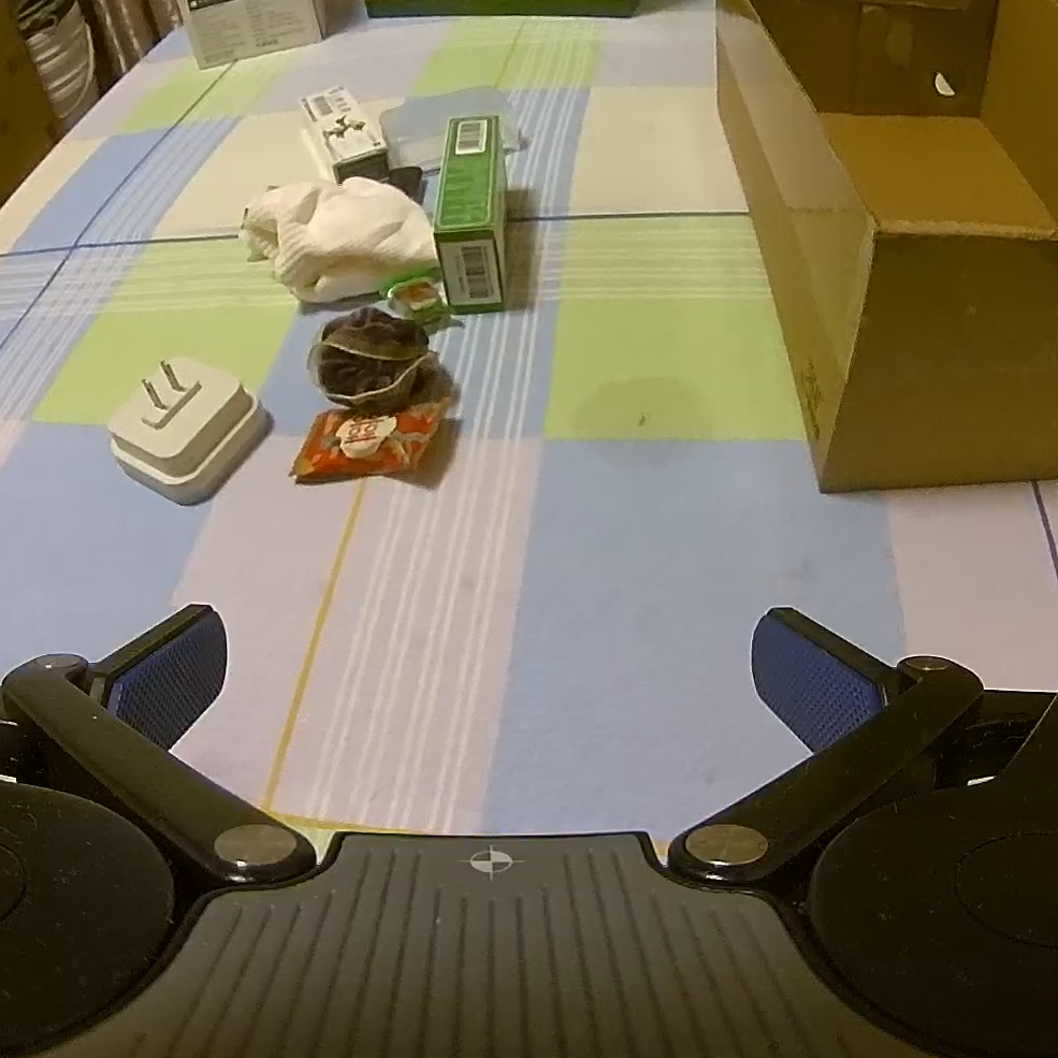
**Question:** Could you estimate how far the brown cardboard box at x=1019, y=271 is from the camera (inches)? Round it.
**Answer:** 9

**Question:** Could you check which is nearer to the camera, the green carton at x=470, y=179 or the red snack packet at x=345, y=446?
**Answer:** red snack packet

